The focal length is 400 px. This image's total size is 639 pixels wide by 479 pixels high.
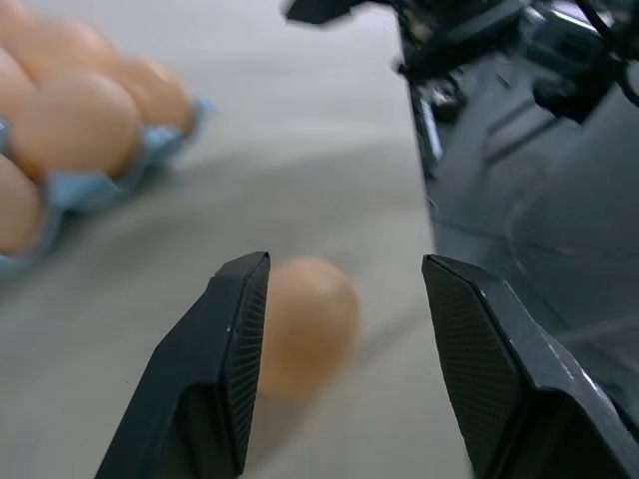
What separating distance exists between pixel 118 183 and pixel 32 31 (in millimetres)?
108

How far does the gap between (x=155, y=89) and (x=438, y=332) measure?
170 mm

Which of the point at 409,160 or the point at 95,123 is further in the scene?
the point at 409,160

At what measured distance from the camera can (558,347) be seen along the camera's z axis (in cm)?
6.3

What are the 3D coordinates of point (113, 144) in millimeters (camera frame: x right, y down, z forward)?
(-82, -40, 158)

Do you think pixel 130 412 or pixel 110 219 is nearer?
pixel 130 412

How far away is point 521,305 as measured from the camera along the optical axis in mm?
70

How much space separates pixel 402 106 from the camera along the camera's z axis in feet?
1.095

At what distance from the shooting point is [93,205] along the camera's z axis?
165 millimetres

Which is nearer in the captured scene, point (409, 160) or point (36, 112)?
point (36, 112)

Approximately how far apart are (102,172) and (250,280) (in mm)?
111

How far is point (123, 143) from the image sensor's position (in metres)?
0.161

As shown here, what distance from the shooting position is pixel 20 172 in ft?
0.475

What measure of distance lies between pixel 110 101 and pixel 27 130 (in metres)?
0.033

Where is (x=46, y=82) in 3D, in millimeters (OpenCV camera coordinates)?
(-110, -65, 159)

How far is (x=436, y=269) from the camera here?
9.5cm

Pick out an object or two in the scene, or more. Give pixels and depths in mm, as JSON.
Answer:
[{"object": "egg", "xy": [306, 320], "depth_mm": 124}]

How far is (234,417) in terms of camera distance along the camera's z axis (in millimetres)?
64
